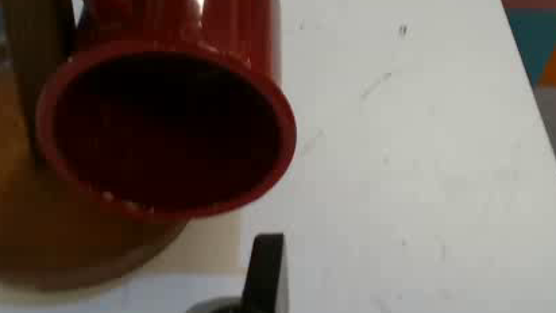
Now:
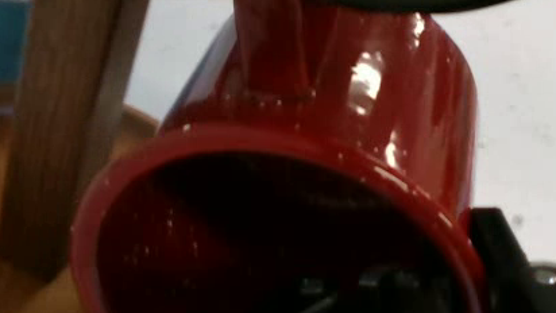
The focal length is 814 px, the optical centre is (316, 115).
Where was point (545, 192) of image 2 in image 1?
[425, 0]
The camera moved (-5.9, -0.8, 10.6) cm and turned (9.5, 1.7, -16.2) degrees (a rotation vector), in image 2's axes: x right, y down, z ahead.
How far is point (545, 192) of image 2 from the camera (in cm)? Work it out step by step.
In image 1: (425, 0)
Lens distortion: small
Corrected for the turn = (425, 0) rotated by (-9.5, -1.7, 16.2) degrees = (409, 165)
Shift in x = 409 - 545 = -136 px
Pixels from centre = 409 - 316 = 93 px
Depth = (focal length * move right - pixels from centre * move ahead) / shift = (814 * (-5.9) - 93 * 10.6) / (-136) = (-4802.6 - 985.8) / (-136) = -5788.4 / (-136) = 42.6 cm
